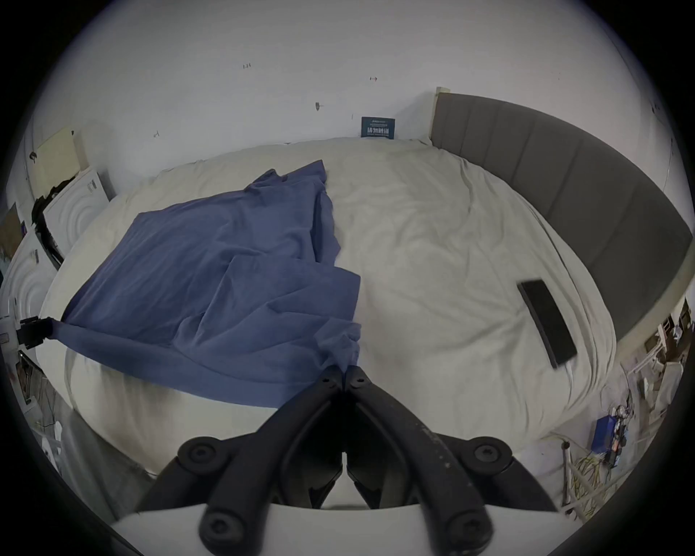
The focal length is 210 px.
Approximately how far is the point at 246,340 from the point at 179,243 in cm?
25.0

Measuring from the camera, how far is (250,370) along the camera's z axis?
0.167 m

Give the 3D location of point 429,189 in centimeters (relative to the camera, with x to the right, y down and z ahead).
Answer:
(19.5, -21.3, 43.7)

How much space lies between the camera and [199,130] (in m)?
0.717

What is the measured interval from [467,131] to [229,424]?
3.203 ft

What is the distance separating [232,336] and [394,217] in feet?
1.042

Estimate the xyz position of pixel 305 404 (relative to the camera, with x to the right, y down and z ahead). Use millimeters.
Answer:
(-16, 49, 69)

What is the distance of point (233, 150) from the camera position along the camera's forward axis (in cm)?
85.2

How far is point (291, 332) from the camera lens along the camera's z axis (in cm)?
18.7

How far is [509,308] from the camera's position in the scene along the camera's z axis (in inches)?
9.36

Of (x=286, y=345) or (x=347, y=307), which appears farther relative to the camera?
(x=347, y=307)

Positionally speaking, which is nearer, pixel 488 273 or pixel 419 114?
pixel 488 273

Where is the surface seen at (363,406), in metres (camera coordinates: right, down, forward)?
(0.006, 0.050, 0.070)

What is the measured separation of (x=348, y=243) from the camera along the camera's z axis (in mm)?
313

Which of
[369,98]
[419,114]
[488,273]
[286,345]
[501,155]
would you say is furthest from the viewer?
[419,114]

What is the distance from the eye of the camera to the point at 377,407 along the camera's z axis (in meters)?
0.066

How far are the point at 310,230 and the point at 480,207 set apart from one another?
0.371 meters

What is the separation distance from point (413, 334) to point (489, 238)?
258 mm

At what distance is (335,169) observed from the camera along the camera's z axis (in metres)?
0.511

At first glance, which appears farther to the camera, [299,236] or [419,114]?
[419,114]

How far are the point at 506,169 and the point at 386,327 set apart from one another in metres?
0.586

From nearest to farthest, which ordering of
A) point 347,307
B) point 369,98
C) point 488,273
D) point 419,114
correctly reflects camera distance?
1. point 347,307
2. point 488,273
3. point 369,98
4. point 419,114

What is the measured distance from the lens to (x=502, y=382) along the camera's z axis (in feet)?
0.576
